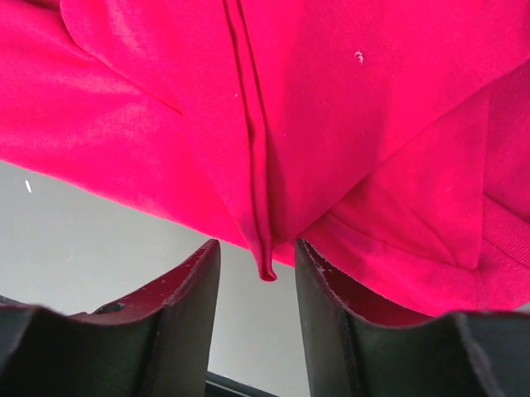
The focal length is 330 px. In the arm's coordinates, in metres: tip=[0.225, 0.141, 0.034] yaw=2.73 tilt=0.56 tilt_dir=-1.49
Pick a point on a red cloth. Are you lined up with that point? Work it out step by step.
Red cloth: at (359, 127)
Going straight down, the gripper lands at: (256, 245)
Gap right in the picture: about 0.039 m
Gap up in the picture: about 0.054 m
Picture right, in the arm's axes = (cos(yaw), sin(yaw)) = (cos(2.73), sin(2.73)) = (-0.916, 0.400)
Picture up, in the arm's axes = (-sin(yaw), cos(yaw)) = (-0.400, -0.916)
Move = gap right * picture right + gap up * picture up = 0.039 * (-0.916, 0.400) + 0.054 * (-0.400, -0.916) = (-0.057, -0.034) m
Goal = tip + move = (0.225, 0.141) + (-0.057, -0.034) = (0.168, 0.107) m
Length of the move = sqrt((-0.057)^2 + (-0.034)^2) = 0.066 m
Lined up (within 0.02 m)? 0.066 >= 0.02, so no
